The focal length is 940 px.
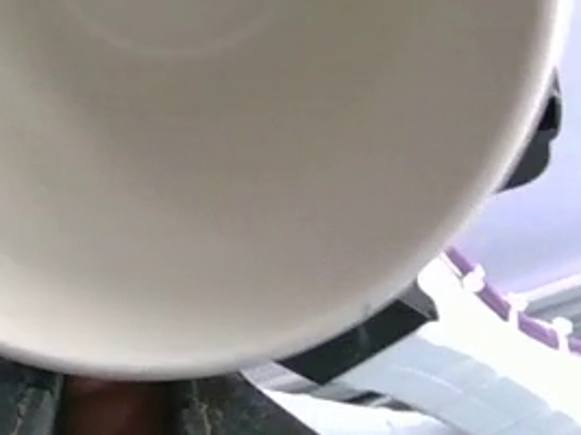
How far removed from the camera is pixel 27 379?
0.336 feet

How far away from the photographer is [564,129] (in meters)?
0.719

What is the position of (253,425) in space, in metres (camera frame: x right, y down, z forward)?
(-0.004, 0.021, 0.094)

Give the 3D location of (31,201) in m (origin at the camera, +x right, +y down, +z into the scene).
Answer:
(-0.032, -0.002, 0.113)

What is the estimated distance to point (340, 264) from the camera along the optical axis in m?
0.105

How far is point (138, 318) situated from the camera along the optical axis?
0.342ft

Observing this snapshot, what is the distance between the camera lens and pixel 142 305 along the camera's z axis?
10.6 centimetres

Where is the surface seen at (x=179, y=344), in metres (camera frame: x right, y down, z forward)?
(-0.012, 0.014, 0.102)

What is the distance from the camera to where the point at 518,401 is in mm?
447

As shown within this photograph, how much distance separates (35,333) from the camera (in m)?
0.099

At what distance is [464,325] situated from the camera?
0.411 meters

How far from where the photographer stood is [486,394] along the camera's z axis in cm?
43.8

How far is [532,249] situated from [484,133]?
0.696 metres
